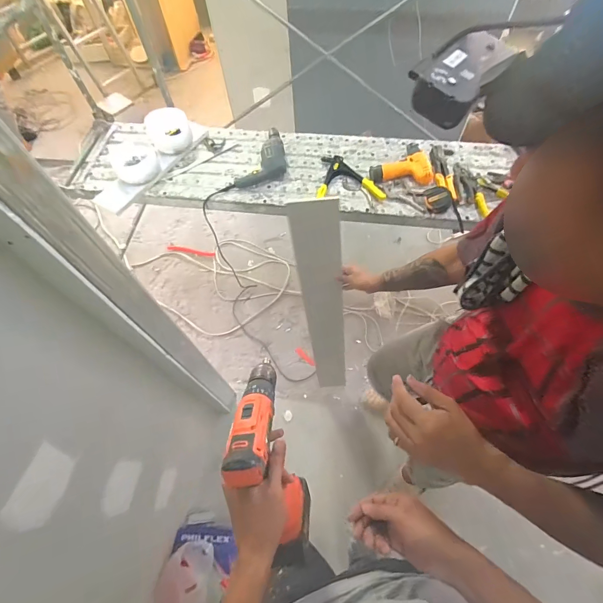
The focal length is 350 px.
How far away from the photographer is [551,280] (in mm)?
387

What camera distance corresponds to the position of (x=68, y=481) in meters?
0.737

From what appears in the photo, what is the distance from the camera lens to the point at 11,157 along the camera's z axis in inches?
17.86

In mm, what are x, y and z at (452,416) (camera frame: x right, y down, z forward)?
(190, 145, 435)

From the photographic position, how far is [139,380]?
955 mm

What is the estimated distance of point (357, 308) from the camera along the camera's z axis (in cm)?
177.7

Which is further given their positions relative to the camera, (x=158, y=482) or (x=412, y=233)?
(x=412, y=233)

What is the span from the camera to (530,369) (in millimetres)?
453

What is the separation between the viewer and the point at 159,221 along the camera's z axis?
6.794ft

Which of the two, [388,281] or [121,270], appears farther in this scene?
[388,281]

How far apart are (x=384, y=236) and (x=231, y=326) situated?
1.028m

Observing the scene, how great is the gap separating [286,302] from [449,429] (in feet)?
4.855

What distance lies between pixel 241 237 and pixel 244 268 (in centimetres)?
18.3

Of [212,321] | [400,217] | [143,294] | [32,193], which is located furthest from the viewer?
[212,321]

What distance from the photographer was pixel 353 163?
1.201 meters

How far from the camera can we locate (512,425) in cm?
51.6

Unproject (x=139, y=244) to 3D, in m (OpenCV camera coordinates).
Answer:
(-0.947, -0.334, 2.015)

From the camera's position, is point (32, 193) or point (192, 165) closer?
point (32, 193)

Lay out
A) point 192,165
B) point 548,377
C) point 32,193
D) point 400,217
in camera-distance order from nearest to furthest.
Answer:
point 548,377 → point 32,193 → point 400,217 → point 192,165

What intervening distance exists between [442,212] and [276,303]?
39.66 inches

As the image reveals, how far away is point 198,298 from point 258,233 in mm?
584

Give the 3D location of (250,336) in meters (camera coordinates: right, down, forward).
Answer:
(-0.259, 0.176, 1.746)

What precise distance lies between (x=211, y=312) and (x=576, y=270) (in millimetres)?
1692
